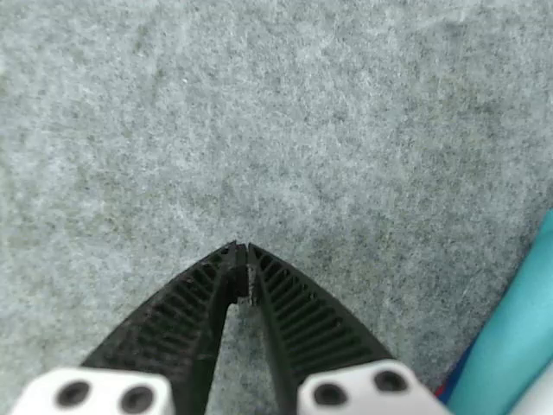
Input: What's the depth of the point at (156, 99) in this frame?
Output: The depth is 14.6 cm.
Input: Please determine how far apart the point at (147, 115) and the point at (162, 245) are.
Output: 4.8 cm
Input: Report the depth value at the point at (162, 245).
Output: 14.4 cm or so.
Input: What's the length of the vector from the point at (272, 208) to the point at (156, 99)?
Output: It's about 5.9 cm.
